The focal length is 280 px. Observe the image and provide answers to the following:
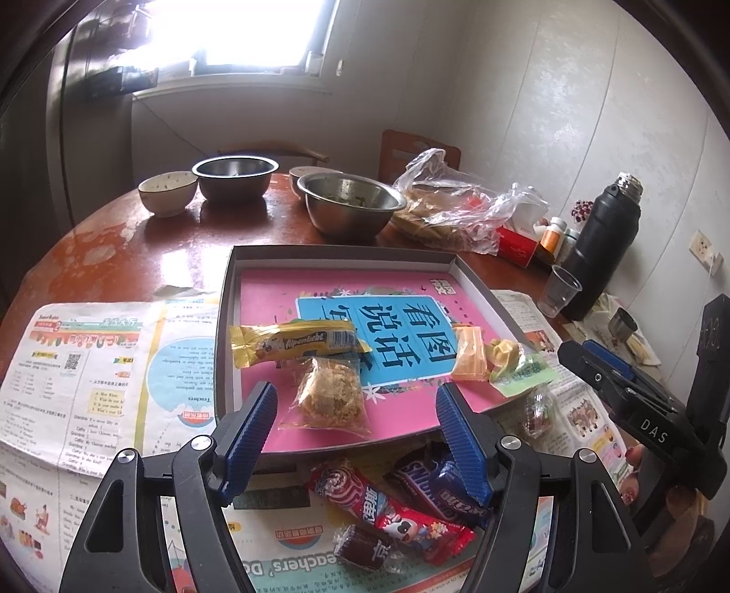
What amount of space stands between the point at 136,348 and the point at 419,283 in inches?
13.35

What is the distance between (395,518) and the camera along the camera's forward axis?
14.1 centimetres

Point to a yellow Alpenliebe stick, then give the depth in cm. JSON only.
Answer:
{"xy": [296, 342], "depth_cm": 21.8}

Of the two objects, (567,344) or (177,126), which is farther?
(177,126)

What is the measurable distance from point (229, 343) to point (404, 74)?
1.486m

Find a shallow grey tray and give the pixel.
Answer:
[230,292]

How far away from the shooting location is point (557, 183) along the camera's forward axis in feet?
2.471

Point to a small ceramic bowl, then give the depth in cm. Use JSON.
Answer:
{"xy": [166, 192], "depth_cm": 33.7}

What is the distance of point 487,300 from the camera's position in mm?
339

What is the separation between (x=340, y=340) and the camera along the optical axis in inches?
9.15

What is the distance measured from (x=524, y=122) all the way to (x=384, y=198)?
35.79 inches

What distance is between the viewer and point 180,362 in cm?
20.8

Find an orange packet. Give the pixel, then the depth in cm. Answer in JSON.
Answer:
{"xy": [470, 356], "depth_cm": 25.2}

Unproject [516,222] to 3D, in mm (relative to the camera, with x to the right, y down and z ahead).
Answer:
(329, -189, 505)

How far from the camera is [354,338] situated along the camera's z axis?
241 mm

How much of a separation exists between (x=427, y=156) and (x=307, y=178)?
0.197 metres

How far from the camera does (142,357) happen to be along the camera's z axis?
197 millimetres

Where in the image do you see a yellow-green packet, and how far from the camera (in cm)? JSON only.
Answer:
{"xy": [516, 365], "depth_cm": 25.0}

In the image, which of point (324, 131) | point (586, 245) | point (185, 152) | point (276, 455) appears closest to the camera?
point (276, 455)

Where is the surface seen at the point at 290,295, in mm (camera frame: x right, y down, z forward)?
(-72, -18, 290)

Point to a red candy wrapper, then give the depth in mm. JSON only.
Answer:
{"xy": [388, 516], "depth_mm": 143}

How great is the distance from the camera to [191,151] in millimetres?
961

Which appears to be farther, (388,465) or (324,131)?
(324,131)
